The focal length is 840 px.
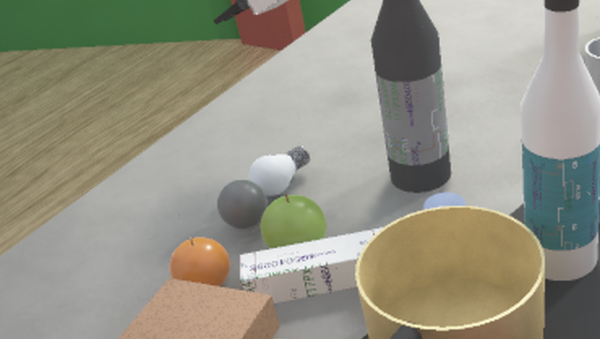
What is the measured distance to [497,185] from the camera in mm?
983

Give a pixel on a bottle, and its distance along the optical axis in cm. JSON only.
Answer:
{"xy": [409, 77], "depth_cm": 91.6}

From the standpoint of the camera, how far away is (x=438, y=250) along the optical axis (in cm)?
83.0

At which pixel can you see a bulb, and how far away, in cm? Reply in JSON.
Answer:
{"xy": [278, 169], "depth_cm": 102.2}

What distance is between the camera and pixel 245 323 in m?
0.800

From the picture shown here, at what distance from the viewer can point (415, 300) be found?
2.737 feet

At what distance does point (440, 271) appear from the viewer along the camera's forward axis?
844mm

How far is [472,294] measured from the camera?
2.709ft

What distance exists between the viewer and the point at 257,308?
2.672ft

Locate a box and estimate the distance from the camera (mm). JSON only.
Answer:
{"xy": [200, 334], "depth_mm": 800}

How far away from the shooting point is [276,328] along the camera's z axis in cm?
84.4
